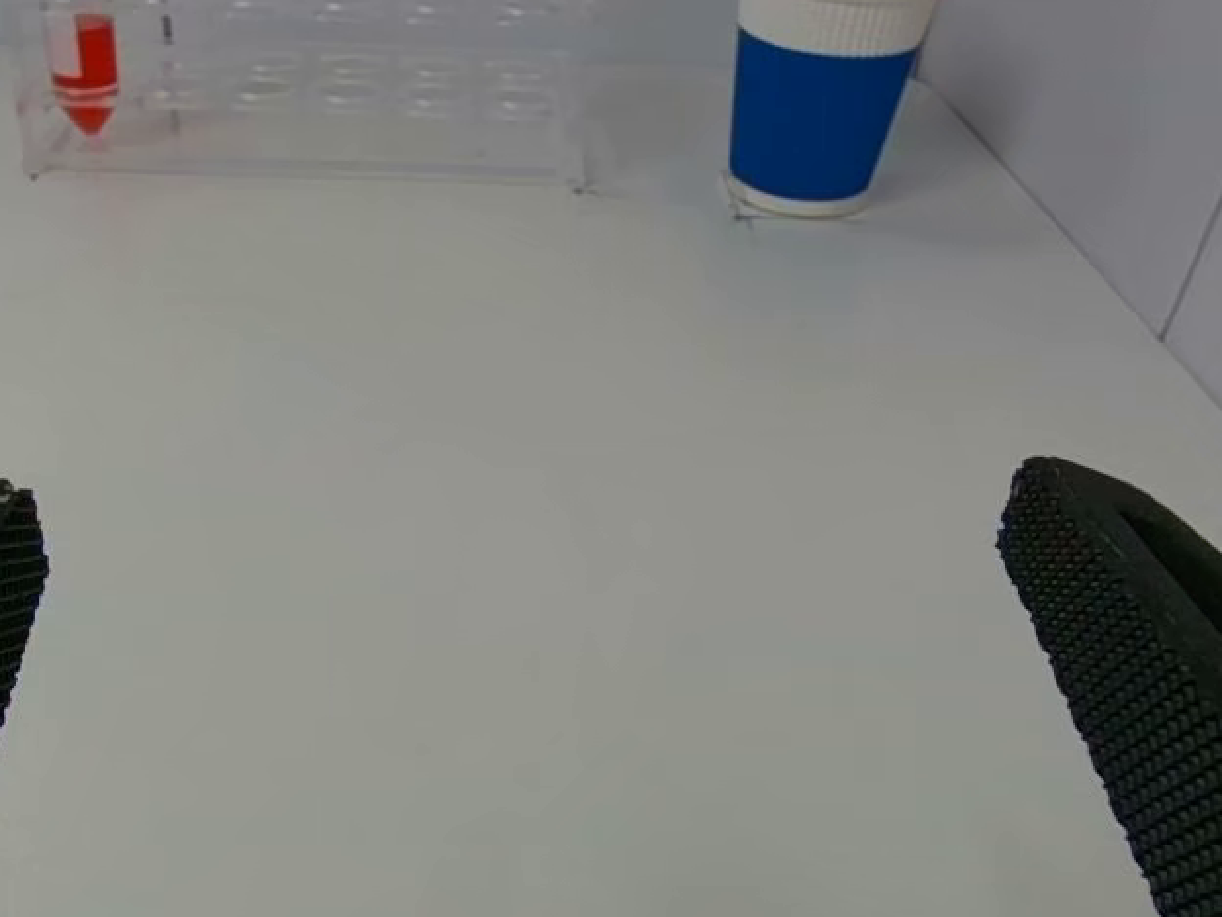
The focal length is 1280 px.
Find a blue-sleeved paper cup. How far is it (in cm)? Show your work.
Location: (829, 40)
Opposite edges: (737, 75), (903, 85)
Size in pixels = √((903 - 737)² + (85 - 75)²) = 166 px
True size ≈ 6.3 cm
Depth = focal length · true size / size in pixels = 1280 · 6.3 / 166 = 48.6 cm
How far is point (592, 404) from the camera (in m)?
0.41
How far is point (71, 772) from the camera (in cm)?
28.2
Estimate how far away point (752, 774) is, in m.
0.29
